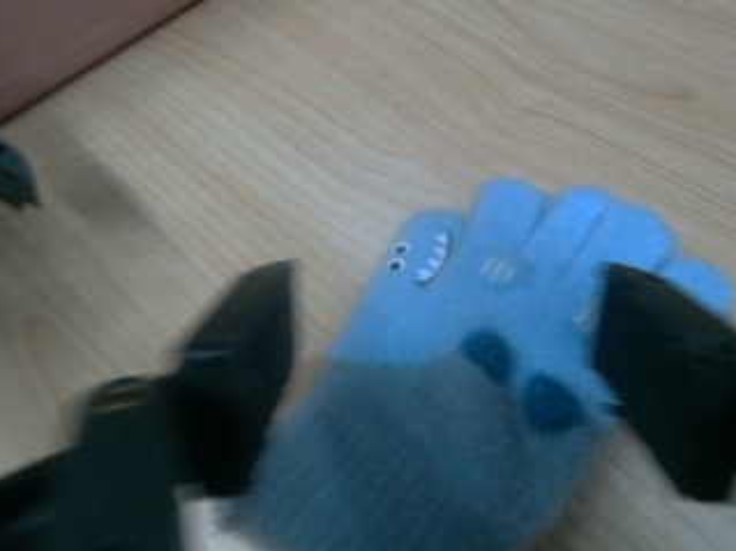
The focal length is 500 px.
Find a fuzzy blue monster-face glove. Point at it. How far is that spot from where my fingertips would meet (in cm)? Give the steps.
Where the fingertips would meet: at (435, 314), depth ≈ 11.2 cm
Fuzzy blue monster-face glove: at (425, 457), depth ≈ 11.4 cm
Forward = object depth − fingertip depth = 11.4 − 11.2 = 0.2 cm
Right of the fingertips ≈ -0.2 cm
Down from the fingertips ≈ 3.3 cm
Total distance = √(forward² + right² + down²) = √(0.2² + (-0.2)² + 3.3²) = 3.3 cm
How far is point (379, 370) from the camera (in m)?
0.125
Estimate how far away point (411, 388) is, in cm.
12.1
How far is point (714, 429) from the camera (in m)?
0.068
